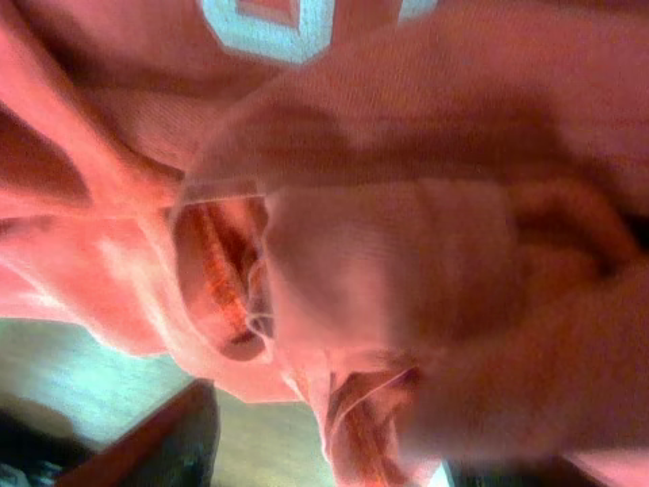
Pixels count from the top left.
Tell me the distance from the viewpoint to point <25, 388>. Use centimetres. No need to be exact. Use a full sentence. Looking through the camera, point <25, 388> is about 25 cm away.
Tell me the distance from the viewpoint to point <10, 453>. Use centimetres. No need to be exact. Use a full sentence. Looking through the camera, point <10, 453> is about 27 cm away.
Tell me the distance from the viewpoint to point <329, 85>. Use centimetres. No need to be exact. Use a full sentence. Looking through the camera, point <329, 85> is about 9 cm away.
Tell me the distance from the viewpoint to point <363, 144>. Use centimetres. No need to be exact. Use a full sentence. Looking through the camera, point <363, 144> is about 9 cm away.
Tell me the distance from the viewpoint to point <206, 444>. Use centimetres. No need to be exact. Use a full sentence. Looking through the camera, point <206, 444> is about 9 cm away.
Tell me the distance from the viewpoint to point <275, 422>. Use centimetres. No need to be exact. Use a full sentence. Looking through the camera, point <275, 422> is about 21 cm away.
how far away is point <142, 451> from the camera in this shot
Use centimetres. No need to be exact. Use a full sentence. Point <142, 451> appears at a camera distance of 6 cm.
